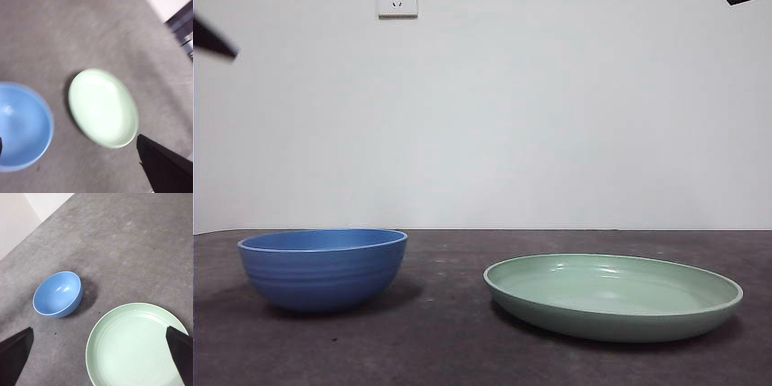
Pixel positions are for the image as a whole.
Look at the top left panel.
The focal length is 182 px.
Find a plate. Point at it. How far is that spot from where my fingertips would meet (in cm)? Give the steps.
Where the fingertips would meet: at (71, 140), depth ≈ 12.3 cm
Plate: at (103, 106), depth ≈ 45.8 cm
Ahead = object depth − fingertip depth = 45.8 − 12.3 = 33.5 cm
Right of the fingertips ≈ 8.3 cm
Down from the fingertips ≈ -0.5 cm
Total distance = √(ahead² + right² + down²) = √(33.5² + 8.3² + (-0.5)²) = 34.5 cm
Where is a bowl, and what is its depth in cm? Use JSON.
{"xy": [5, 125], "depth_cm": 33.0}
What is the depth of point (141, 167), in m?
0.443
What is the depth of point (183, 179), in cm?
7.8
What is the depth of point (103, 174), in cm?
38.2
